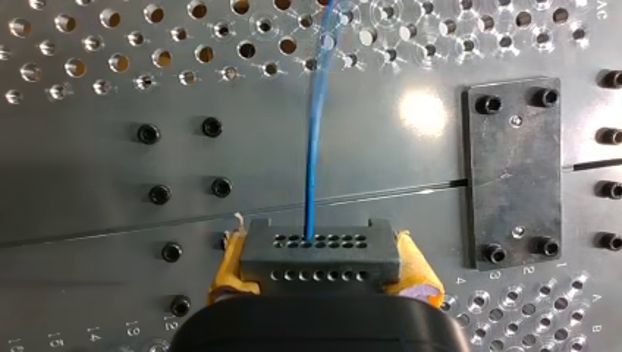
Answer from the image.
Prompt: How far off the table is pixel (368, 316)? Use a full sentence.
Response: Measured up from the table, pixel (368, 316) is at 0.15 meters.

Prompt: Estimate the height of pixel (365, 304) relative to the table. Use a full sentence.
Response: Relative to the table, the height of pixel (365, 304) is 0.15 meters.

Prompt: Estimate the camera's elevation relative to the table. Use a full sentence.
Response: The lens's height over the table is 0.22 meters.

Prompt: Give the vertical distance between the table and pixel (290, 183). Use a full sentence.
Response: Measured up from the table, pixel (290, 183) is at 0.00 meters.

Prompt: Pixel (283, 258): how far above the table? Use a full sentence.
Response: Pixel (283, 258) is 0.12 meters above the table.

